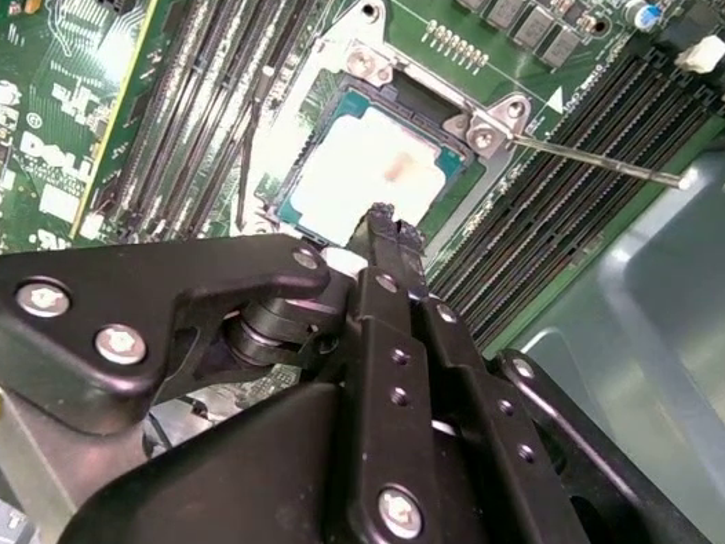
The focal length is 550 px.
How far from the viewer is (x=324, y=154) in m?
0.18

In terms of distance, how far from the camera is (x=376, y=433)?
72 mm

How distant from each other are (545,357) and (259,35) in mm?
154

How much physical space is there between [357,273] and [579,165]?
0.343 ft

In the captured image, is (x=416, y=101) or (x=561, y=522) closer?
(x=561, y=522)

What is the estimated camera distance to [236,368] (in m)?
0.11

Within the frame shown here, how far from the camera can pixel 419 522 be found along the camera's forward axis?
6.2cm

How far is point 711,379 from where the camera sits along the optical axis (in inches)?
5.95

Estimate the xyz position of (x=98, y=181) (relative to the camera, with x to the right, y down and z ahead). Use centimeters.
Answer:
(-8.2, -2.8, 16.6)

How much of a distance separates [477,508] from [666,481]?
9.6 centimetres

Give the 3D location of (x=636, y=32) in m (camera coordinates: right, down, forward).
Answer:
(0.082, -0.072, 0.168)

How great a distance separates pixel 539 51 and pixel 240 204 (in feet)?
0.34

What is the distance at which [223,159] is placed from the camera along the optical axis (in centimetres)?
18.9

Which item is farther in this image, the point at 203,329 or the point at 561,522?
the point at 203,329

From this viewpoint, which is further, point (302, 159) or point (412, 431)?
point (302, 159)

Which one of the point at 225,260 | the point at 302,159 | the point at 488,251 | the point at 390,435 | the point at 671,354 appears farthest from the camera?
the point at 488,251

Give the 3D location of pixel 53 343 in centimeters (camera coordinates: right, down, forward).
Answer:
(-3.7, 0.8, 6.3)

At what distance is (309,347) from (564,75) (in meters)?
0.12

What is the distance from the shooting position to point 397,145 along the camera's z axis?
7.11 inches

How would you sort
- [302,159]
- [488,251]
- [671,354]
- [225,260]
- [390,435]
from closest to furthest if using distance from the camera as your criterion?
1. [390,435]
2. [225,260]
3. [671,354]
4. [302,159]
5. [488,251]

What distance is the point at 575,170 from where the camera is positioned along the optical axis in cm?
18.7

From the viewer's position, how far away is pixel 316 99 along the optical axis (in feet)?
0.59

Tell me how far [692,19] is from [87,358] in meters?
0.17
